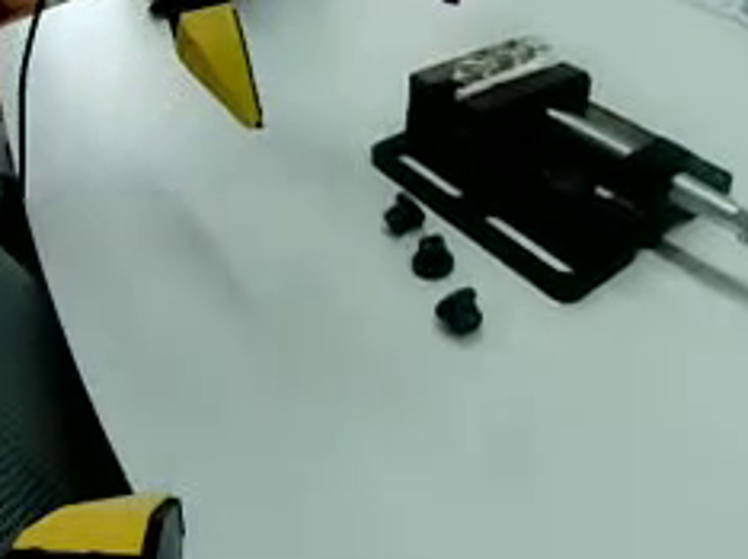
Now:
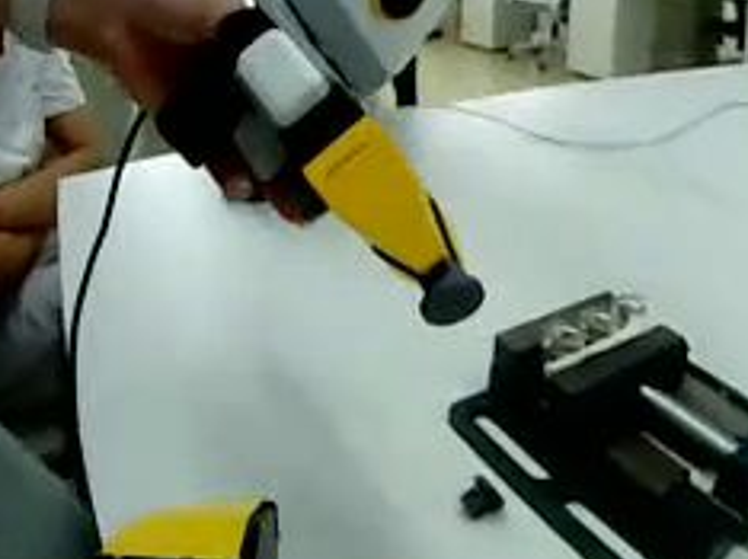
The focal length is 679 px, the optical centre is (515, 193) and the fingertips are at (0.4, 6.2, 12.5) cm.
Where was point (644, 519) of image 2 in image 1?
[557, 227]
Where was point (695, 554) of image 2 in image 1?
[606, 258]
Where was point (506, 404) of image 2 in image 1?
[423, 137]
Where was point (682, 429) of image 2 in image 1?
[585, 140]
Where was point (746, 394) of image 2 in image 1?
[654, 131]
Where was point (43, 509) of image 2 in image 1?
[1, 290]
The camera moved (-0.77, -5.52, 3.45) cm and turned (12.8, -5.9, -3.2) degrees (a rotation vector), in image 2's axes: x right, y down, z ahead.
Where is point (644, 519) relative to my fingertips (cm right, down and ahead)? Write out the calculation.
In image 1: (557, 227)
Lens distortion: too large to triangulate
Estimated depth ≈ 26.1 cm
Right of the camera ≈ 5.4 cm
Down from the camera ≈ 13.8 cm
Offset = (right, down, depth) − fingertips = (5.4, 13.8, 26.1) − (0.4, 6.2, 12.5) = (5.0, 7.6, 13.6) cm
Would the fingertips close on that exact spot? no
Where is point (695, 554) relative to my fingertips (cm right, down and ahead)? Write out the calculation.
In image 1: (606, 258)
Lens distortion: too large to triangulate
Estimated depth ≈ 23.9 cm
Right of the camera ≈ 7.2 cm
Down from the camera ≈ 14.5 cm
Offset = (right, down, depth) − fingertips = (7.2, 14.5, 23.9) − (0.4, 6.2, 12.5) = (6.8, 8.3, 11.4) cm
Would the fingertips close on that exact spot? no
